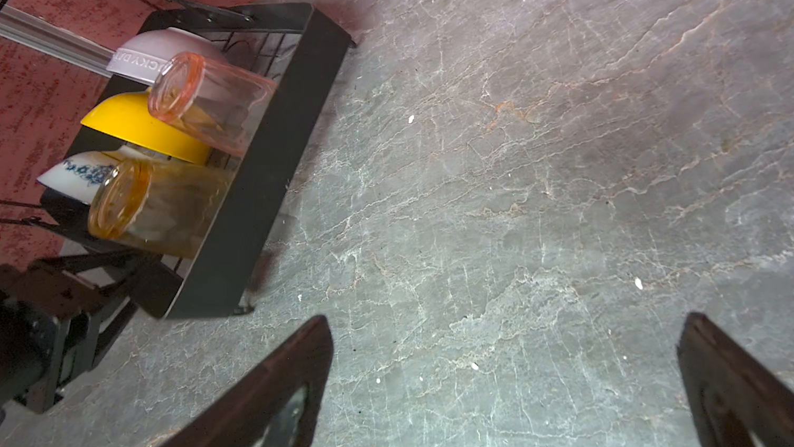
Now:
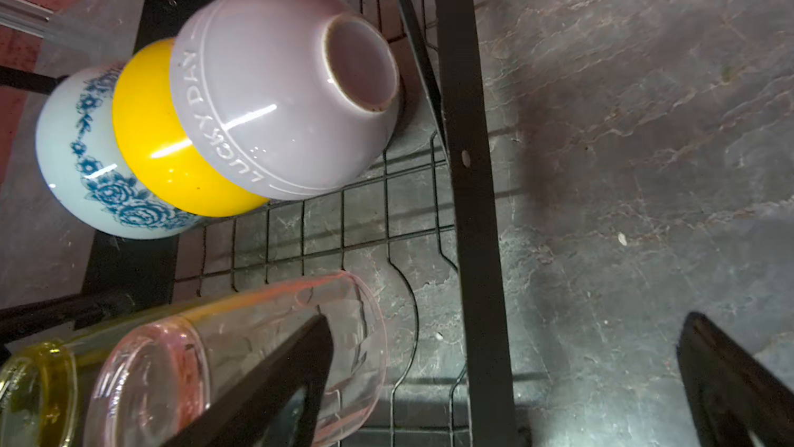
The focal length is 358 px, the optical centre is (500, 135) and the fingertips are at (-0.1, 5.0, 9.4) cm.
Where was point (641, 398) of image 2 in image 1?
[656, 428]
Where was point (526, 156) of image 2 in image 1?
[555, 207]
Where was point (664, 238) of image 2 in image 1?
[675, 284]
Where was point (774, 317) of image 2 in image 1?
[772, 357]
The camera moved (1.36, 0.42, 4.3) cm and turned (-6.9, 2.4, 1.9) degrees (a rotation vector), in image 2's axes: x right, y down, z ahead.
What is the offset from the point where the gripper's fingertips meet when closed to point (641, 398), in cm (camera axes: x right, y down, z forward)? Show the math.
Same point in image 1: (656, 428)
Lens distortion: small
With the camera's turn undone = (656, 428) rotated by (6.9, -2.4, -1.9) degrees = (635, 354)
Parallax in y = 354 − 398 = -44 px
Pixels from centre = 354 − 135 = 219 px
Depth = (focal length × move down − pixels from centre × move ahead) / parallax = (358 × 0.42 − 219 × 4.3) / (-44) = (150.36 − 941.7) / (-44) = -791.34 / (-44) = 18.0 cm
Right of the camera ≈ 7.1 cm
Down from the camera ≈ 12.4 cm
Offset = (right, down, depth) − fingertips = (7.1, 12.4, 18.0) − (-0.1, 5.0, 9.4) = (7.2, 7.4, 8.6) cm
If I closed now, would that point be between the fingertips? no
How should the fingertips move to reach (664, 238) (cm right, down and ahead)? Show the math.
Same point in image 1: (675, 284)
Lens distortion: small
With the camera's turn undone = (675, 284) rotated by (6.9, -2.4, -1.9) degrees = (654, 228)
Parallax in x = 654 − 664 = -10 px
Pixels from centre = 654 − 500 = 154 px
Depth = (focal length × move right − pixels from centre × move ahead) / parallax = (358 × 1.36 − 154 × 4.3) / (-10) = (486.88 − 662.2) / (-10) = -175.32 / (-10) = 17.5 cm
Right of the camera ≈ 8.1 cm
Down from the camera ≈ 4.7 cm
Offset = (right, down, depth) − fingertips = (8.1, 4.7, 17.5) − (-0.1, 5.0, 9.4) = (8.2, -0.3, 8.1) cm
If I closed now, would that point be between the fingertips? no
